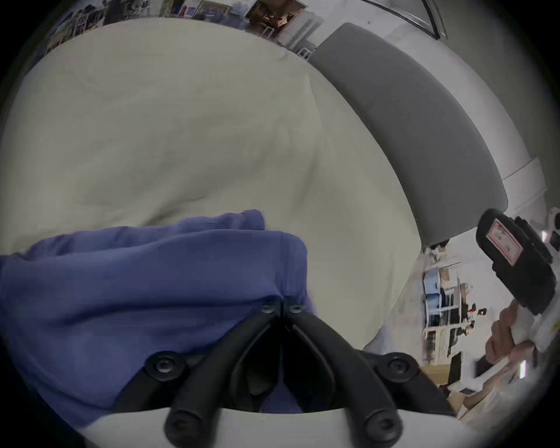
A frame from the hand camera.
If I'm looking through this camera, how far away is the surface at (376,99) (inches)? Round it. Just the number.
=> 23
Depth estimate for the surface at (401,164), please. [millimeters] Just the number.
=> 592
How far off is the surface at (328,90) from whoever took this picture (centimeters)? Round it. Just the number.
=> 57
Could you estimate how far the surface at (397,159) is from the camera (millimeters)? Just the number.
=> 599
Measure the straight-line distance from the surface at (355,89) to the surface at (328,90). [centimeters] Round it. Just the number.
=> 25
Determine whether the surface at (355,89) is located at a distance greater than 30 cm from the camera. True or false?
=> true
